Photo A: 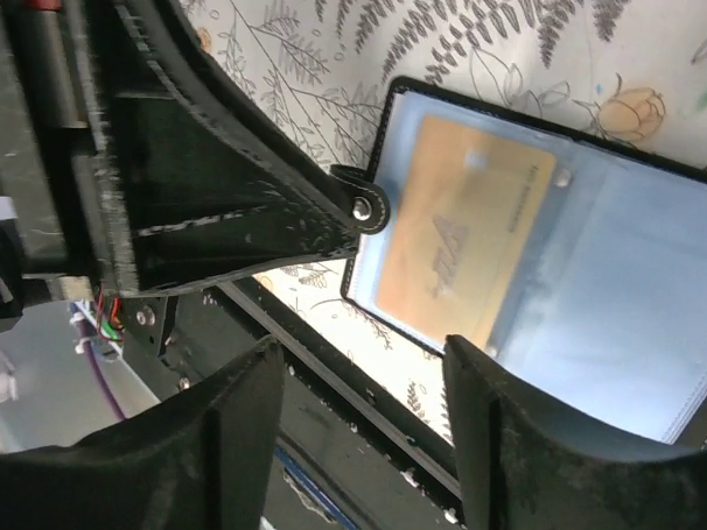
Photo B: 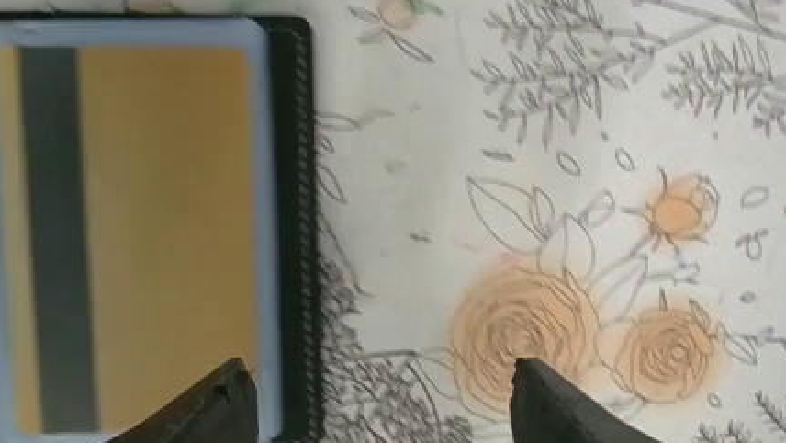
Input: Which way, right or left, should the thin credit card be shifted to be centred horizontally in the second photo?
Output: Right
